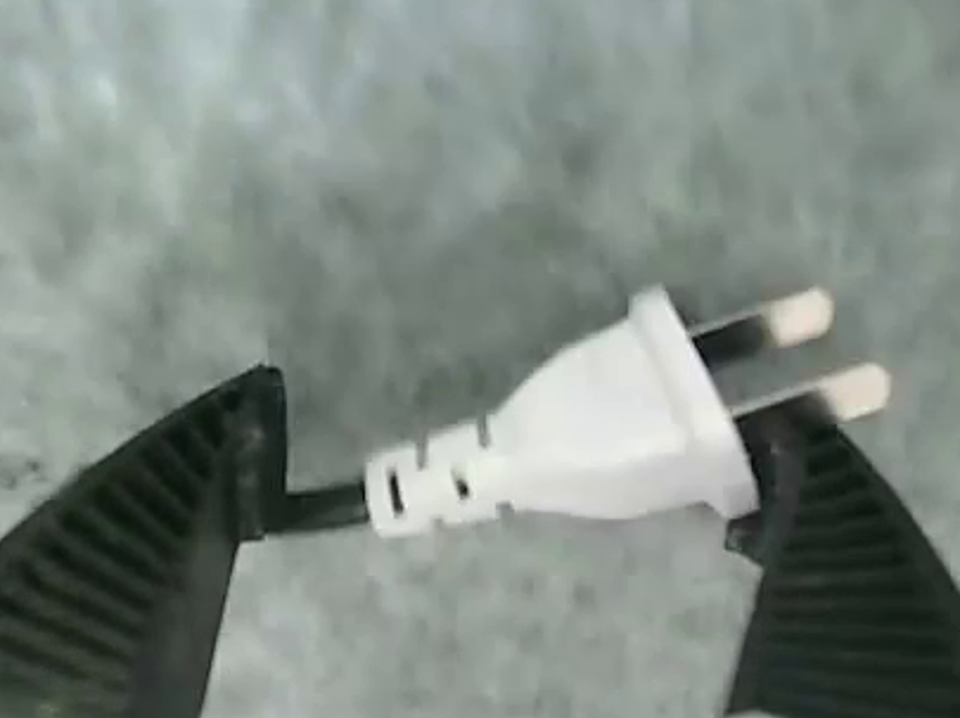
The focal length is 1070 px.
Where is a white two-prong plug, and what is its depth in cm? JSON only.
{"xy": [619, 430], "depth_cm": 11.2}
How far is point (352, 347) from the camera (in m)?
0.122
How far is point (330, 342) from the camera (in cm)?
12.1
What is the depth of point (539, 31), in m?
0.109
